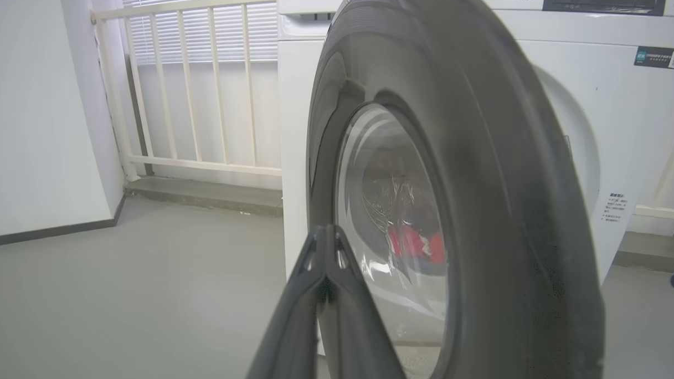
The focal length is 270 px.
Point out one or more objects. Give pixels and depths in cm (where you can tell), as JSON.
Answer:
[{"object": "white railing", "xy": [202, 81], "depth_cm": 158.8}, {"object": "door", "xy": [479, 159]}]

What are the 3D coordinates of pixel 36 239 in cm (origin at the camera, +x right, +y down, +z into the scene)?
(-156.4, 25.2, 129.7)

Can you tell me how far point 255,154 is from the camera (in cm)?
162.8

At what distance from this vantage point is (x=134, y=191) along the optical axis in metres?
1.859

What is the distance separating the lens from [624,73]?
1.200 feet

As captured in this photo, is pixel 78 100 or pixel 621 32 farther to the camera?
pixel 78 100

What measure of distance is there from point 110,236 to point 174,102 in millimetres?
876

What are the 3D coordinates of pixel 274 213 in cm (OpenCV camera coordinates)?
(-36.6, 14.7, 157.6)

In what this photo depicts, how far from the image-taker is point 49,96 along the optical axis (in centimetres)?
118.2

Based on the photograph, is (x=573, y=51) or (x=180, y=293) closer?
(x=573, y=51)

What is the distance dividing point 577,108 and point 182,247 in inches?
56.96

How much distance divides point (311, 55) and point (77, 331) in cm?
103.8

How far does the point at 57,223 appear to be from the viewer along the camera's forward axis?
1.322 metres

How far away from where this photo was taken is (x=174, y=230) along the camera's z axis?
1.420 metres

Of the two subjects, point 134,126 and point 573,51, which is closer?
point 573,51

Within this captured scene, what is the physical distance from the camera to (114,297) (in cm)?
90.3

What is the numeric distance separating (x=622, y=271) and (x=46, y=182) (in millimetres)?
2717

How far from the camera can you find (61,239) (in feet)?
4.271
